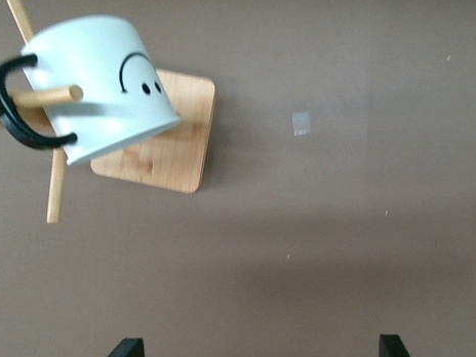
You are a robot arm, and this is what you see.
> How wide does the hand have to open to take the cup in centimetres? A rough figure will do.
11 centimetres
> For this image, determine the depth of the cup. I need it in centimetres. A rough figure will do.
28 centimetres
